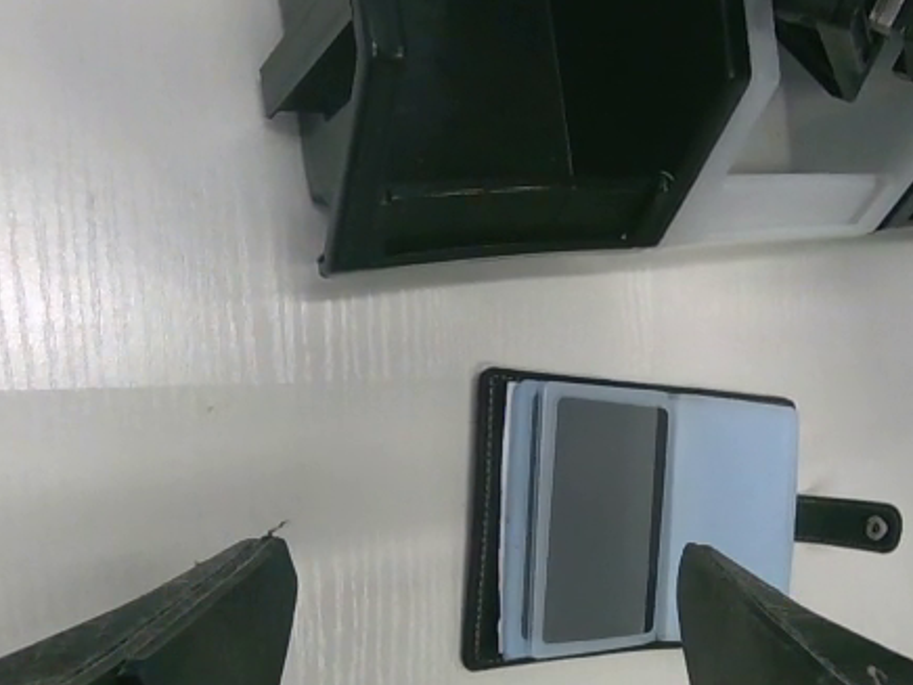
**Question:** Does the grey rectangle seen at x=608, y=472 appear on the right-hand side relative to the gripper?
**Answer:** Yes.

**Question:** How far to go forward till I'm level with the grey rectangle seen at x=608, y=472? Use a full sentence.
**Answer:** Depth-wise, along the approach, the grey rectangle seen at x=608, y=472 lies in front of the fingers by 10.4 cm.

